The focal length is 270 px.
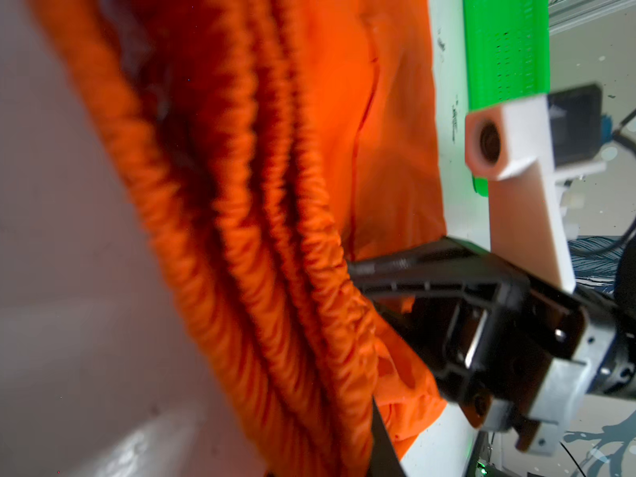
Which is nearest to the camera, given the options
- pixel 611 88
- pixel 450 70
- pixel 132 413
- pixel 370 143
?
pixel 132 413

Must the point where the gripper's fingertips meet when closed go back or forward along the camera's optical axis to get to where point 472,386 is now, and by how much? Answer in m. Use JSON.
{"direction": "forward", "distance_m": 0.029}

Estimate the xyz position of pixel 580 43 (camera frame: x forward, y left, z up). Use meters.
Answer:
(0.507, -0.536, 0.371)

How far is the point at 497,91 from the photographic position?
1.230ft

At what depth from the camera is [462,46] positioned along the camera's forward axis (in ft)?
1.283

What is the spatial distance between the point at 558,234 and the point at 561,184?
0.079ft

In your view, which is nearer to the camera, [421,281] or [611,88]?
[421,281]

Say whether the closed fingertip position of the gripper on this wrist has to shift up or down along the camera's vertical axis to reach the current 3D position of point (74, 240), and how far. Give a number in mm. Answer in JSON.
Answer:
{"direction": "up", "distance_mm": 49}

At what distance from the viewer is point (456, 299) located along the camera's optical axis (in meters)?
0.128

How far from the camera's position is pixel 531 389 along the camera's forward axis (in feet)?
0.348

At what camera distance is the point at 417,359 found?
0.426 ft

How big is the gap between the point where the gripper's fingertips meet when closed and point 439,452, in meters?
0.327

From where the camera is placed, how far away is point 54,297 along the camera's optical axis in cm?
7.4

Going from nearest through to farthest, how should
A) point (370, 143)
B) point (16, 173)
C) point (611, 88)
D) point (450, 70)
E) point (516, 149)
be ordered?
point (16, 173) → point (516, 149) → point (370, 143) → point (450, 70) → point (611, 88)

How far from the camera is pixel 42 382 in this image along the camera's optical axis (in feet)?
0.240

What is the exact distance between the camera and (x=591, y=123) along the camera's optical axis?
0.105 meters

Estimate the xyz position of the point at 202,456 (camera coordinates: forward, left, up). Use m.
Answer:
(0.105, 0.043, -0.076)

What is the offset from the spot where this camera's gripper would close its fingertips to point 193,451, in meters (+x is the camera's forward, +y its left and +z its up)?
(0.007, 0.050, -0.024)

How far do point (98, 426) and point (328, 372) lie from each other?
0.222 feet

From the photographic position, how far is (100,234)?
0.079m

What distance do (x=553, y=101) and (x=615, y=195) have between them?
2.052ft

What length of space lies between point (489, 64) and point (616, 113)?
0.344m

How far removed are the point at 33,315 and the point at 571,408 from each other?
0.182 metres

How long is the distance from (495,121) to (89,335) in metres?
0.173

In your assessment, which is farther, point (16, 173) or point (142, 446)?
point (142, 446)

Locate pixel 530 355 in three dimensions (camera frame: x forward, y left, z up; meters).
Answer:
(0.109, -0.090, -0.046)

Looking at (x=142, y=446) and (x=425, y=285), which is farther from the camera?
(x=425, y=285)
